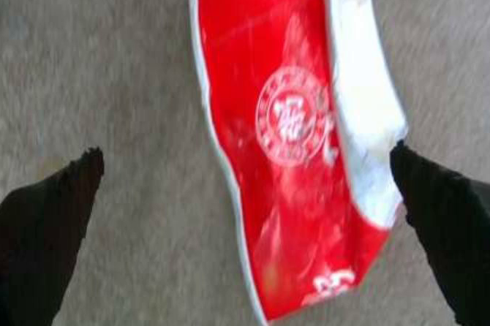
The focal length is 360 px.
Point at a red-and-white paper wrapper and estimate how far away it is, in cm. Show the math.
Pixel: (306, 117)
Endpoints: (213, 142), (396, 98)
Apparent size = √((396 - 213)² + (142 - 98)²) = 188 px
True size ≈ 10.2 cm
Depth = focal length · true size / apparent size = 360 · 10.2 / 188 = 19.5 cm
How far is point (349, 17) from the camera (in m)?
0.17
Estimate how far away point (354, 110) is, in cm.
15.6
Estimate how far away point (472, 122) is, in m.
0.19
